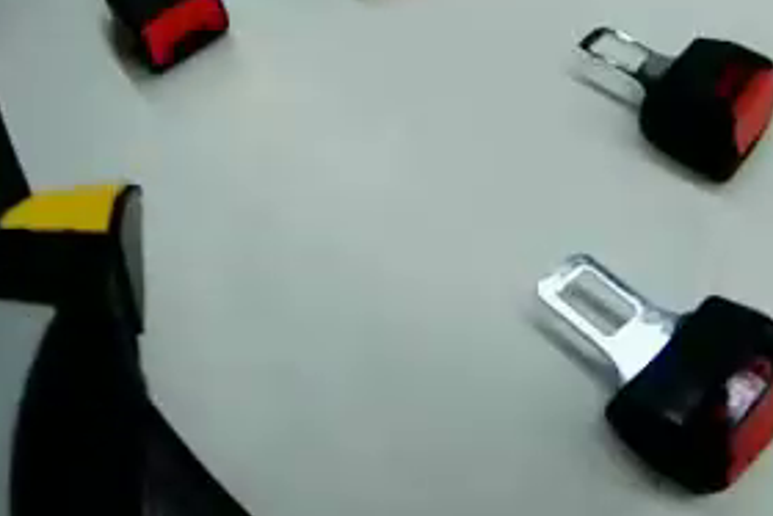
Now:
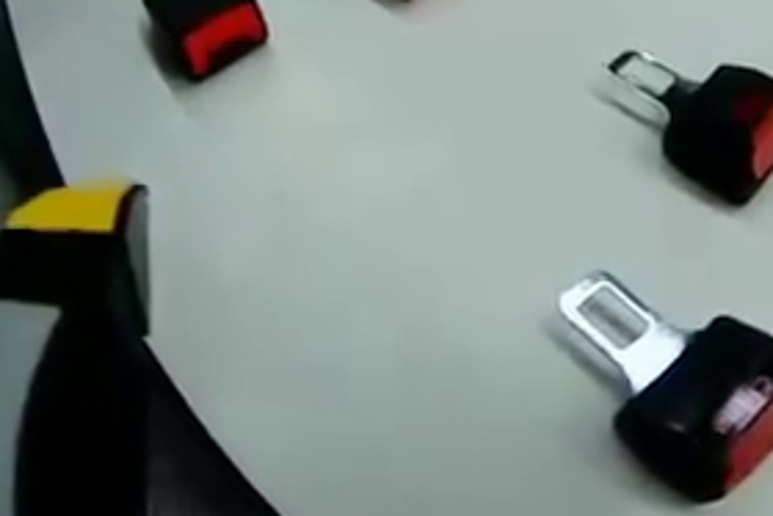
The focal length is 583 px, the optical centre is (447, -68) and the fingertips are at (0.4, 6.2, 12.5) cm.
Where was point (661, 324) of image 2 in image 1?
[648, 308]
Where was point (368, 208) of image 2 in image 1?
[337, 197]
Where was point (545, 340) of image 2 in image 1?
[528, 329]
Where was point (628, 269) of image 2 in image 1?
[609, 251]
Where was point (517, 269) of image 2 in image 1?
[496, 258]
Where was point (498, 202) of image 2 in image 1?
[471, 188]
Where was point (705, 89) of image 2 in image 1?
[680, 64]
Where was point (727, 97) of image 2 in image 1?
[704, 73]
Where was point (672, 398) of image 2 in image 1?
[665, 386]
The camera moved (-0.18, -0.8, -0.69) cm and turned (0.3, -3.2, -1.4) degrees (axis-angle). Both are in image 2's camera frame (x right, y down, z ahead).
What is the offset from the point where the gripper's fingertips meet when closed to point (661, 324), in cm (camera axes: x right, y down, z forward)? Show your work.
Same point in image 1: (648, 308)
Lens distortion: too large to triangulate
Depth ≈ 15.1 cm
Right of the camera ≈ 7.1 cm
Down from the camera ≈ 13.0 cm
Offset = (right, down, depth) − fingertips = (7.1, 13.0, 15.1) − (0.4, 6.2, 12.5) = (6.7, 6.8, 2.6) cm
Is that point where the fingertips would close? no
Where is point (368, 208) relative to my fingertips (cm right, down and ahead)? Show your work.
Same point in image 1: (337, 197)
Lens distortion: too large to triangulate
Depth ≈ 20.6 cm
Right of the camera ≈ -3.0 cm
Down from the camera ≈ 10.7 cm
Offset = (right, down, depth) − fingertips = (-3.0, 10.7, 20.6) − (0.4, 6.2, 12.5) = (-3.4, 4.5, 8.1) cm
Is that point where the fingertips would close? no
